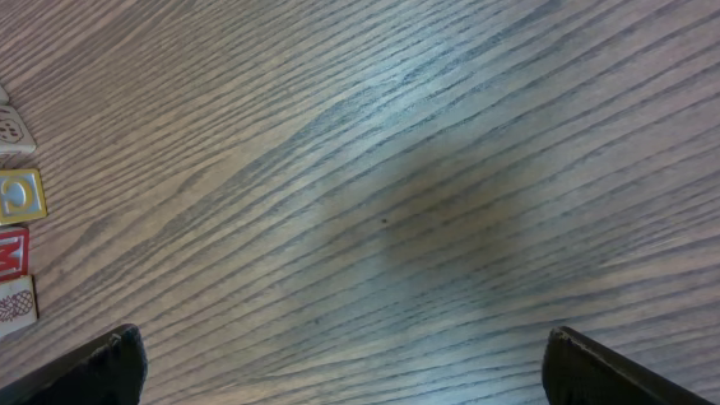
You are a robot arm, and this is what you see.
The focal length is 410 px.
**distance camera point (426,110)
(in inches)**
approx. 7.8 in

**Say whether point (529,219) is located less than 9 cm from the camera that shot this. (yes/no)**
no

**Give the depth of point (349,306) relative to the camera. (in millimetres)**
approx. 217 mm

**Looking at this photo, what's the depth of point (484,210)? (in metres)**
approx. 0.199 m

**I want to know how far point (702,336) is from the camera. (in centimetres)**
approx. 19.0 cm

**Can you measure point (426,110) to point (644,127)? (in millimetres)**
approx. 94 mm

